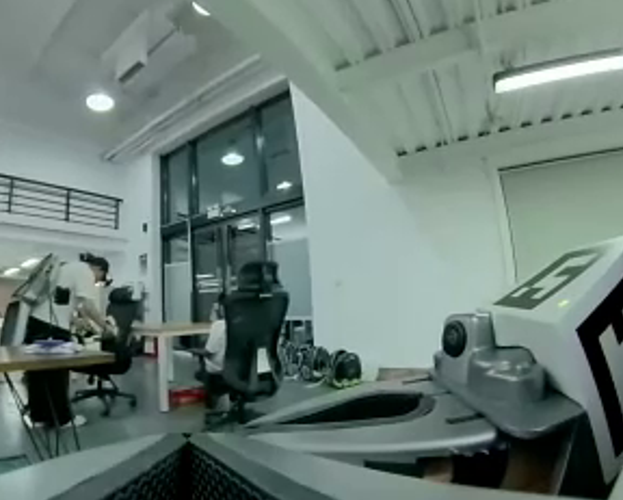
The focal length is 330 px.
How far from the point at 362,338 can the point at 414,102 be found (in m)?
2.638

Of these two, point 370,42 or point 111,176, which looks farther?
point 111,176

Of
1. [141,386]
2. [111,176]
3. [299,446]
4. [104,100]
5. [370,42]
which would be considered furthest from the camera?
[111,176]

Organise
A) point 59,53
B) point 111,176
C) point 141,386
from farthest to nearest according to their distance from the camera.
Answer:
point 111,176 > point 59,53 > point 141,386

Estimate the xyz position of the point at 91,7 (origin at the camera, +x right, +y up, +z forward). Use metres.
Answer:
(-2.858, 3.792, 3.511)

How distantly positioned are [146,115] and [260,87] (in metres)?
2.682

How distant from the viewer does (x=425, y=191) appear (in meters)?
4.028

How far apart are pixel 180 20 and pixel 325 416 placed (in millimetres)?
5856

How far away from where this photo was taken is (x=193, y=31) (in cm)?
458.0

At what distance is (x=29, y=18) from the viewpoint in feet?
10.223

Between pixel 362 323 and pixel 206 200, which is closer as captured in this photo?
pixel 362 323

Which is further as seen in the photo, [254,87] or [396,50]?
[254,87]

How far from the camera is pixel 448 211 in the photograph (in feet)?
12.859

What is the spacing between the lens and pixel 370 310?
4.130m

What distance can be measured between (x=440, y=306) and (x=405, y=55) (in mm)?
2625

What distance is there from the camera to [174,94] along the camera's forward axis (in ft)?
18.165

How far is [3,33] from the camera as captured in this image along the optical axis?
307.3cm

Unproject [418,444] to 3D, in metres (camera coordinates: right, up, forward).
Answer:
(0.042, -0.067, 0.112)

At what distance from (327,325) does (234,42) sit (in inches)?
182.13

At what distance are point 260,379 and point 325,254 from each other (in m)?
2.539

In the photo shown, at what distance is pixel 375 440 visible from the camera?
0.119m

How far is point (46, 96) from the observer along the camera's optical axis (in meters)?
4.724

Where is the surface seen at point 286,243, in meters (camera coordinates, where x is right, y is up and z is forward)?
(-0.376, 0.103, 5.208)
